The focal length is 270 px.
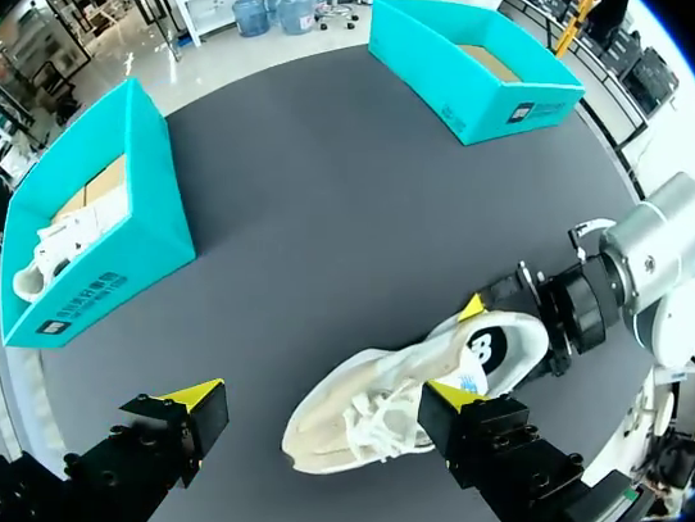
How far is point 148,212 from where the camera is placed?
212 millimetres

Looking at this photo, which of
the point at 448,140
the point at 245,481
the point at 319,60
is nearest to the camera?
the point at 245,481

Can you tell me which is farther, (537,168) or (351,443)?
(537,168)

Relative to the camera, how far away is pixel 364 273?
1.048 ft

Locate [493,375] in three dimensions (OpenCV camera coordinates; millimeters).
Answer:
(166, 123, 254)

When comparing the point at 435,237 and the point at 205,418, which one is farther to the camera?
the point at 435,237

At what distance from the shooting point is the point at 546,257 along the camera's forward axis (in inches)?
13.47

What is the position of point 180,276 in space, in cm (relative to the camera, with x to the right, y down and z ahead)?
(-21.8, 1.7, 30.6)

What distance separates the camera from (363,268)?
0.321 meters

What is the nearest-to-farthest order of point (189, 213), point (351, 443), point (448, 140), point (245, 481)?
point (351, 443) → point (245, 481) → point (189, 213) → point (448, 140)

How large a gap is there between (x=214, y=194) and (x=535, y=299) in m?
0.423

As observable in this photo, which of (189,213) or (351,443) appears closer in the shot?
(351,443)

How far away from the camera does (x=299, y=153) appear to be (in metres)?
0.360

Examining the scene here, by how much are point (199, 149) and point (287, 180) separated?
168mm

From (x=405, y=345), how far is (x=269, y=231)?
0.215 metres

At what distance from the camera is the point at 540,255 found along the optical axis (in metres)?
0.342

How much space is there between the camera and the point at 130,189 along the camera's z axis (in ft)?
0.610

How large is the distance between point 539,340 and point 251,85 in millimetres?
569

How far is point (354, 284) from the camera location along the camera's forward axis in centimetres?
31.6

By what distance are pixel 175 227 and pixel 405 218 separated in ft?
0.941

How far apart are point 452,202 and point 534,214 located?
15.7 cm

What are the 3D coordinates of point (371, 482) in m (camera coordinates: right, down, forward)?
(0.036, 0.271, 0.252)

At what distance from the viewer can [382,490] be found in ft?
0.817
